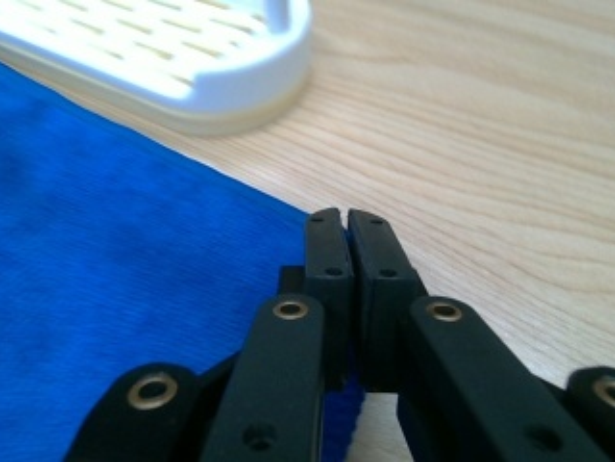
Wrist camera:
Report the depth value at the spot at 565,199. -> 13.4 cm
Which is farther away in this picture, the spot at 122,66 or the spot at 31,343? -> the spot at 122,66
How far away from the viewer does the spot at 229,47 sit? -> 15.1 cm
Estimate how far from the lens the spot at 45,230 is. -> 11.3 cm
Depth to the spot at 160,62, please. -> 14.6 cm
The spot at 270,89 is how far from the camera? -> 14.0 cm
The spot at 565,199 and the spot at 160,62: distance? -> 14.4 cm
